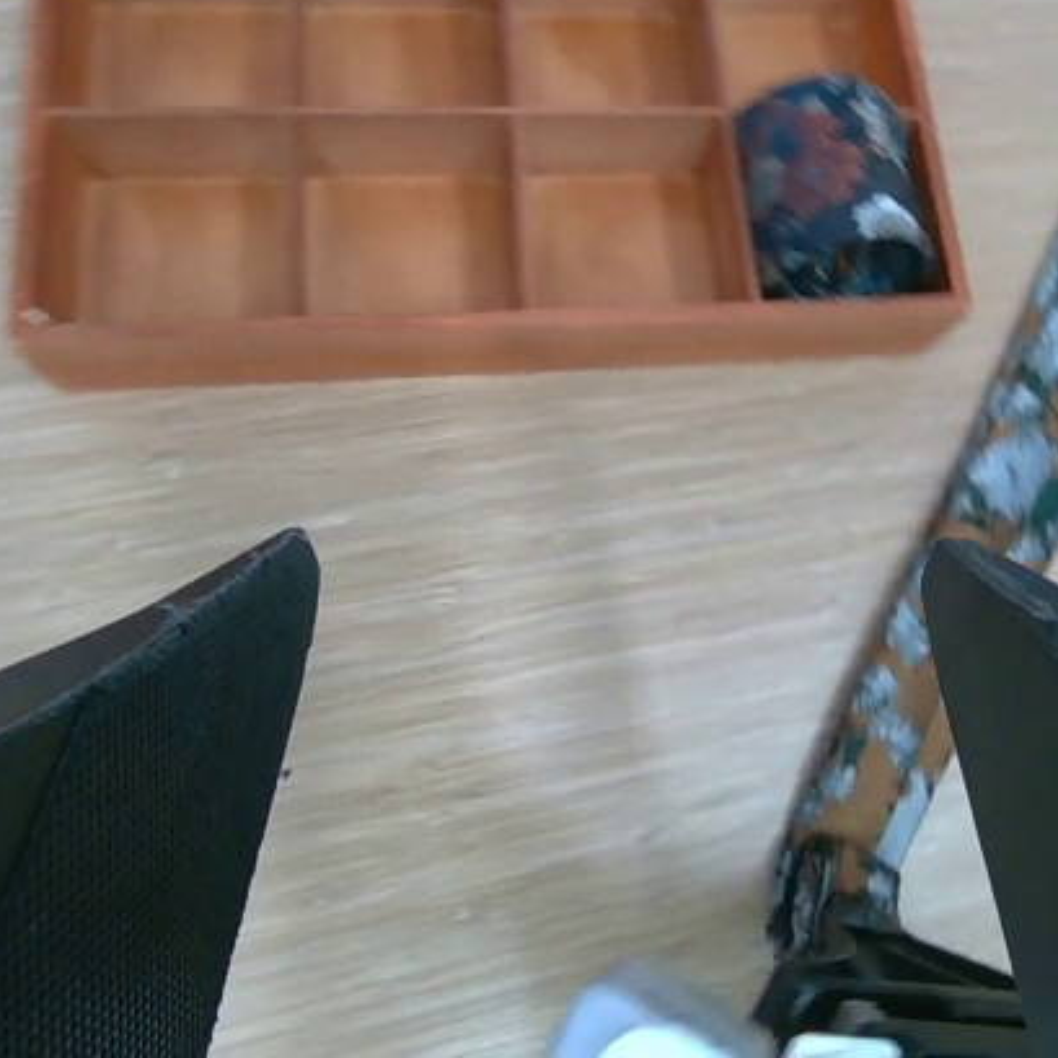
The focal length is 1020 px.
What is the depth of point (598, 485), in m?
0.40
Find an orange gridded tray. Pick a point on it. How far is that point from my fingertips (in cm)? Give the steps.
Where the fingertips would meet: at (628, 567), depth ≈ 14.9 cm
Orange gridded tray: at (386, 86), depth ≈ 42.9 cm
Ahead = object depth - fingertip depth = 42.9 - 14.9 = 28.0 cm
Right of the fingertips ≈ -10.9 cm
Down from the fingertips ≈ -16.9 cm
Distance = sqrt(ahead^2 + right^2 + down^2) = sqrt(28.0^2 + (-10.9)^2 + (-16.9)^2) = 34.5 cm
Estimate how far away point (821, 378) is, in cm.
42.8
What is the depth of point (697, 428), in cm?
41.2
